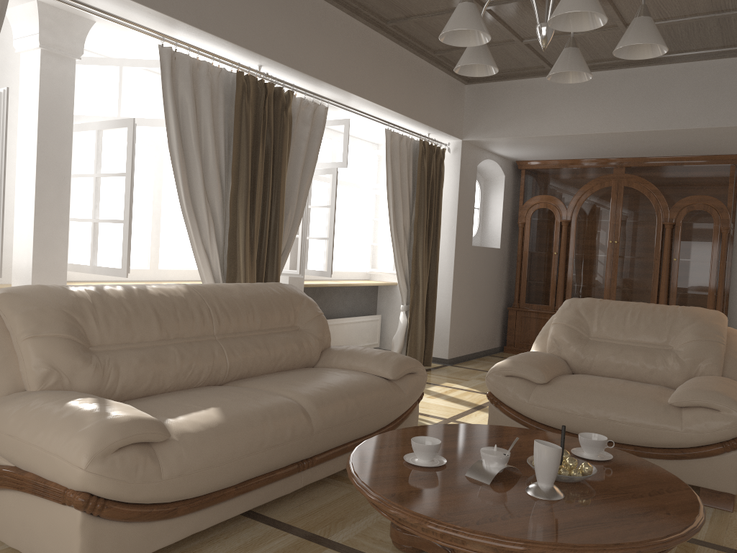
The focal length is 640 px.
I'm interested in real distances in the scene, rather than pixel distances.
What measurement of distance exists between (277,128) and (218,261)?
1.02m

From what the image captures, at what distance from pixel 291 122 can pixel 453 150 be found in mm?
2520

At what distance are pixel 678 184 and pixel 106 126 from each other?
5.62 metres

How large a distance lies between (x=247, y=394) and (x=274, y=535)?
566mm

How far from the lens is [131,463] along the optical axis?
76.9 inches

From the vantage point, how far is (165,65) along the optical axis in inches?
142

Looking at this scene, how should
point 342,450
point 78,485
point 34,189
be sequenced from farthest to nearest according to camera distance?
point 34,189, point 342,450, point 78,485

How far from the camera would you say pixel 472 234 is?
6848 millimetres

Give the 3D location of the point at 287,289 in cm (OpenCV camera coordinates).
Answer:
(-47, 7, 367)

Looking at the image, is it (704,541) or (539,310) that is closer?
(704,541)

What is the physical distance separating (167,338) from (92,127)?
1.75m

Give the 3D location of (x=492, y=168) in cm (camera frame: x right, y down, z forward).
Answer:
(144, -125, 740)

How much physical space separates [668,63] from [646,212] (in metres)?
1.90

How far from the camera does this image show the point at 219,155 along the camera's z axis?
13.1 ft

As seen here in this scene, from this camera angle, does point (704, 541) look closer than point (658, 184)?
Yes

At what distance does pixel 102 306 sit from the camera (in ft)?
8.56

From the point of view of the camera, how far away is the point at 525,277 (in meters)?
7.59

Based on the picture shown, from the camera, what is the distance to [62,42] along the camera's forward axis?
136 inches

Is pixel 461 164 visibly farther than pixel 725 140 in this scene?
Yes

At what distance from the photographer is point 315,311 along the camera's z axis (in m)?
3.66

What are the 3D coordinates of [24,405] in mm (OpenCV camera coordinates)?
(-1135, 424, 2108)

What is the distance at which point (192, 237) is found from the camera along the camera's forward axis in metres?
3.91

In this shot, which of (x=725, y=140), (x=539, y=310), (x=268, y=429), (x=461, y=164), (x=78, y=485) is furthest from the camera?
(x=539, y=310)
